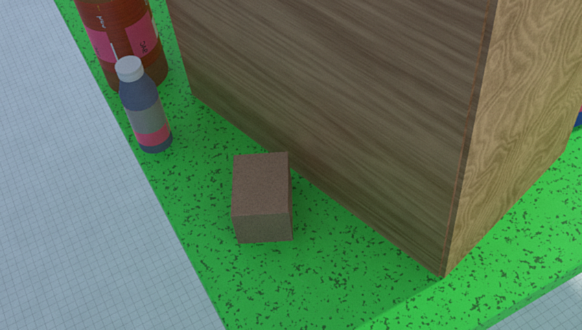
In camera coordinates, the bottle at (143, 106) has a depth of 78cm.
The camera sees the box at (262, 198) at a depth of 72cm.
Taking depth into account, the box at (262, 198) and the bottle at (143, 106) are 19cm apart.
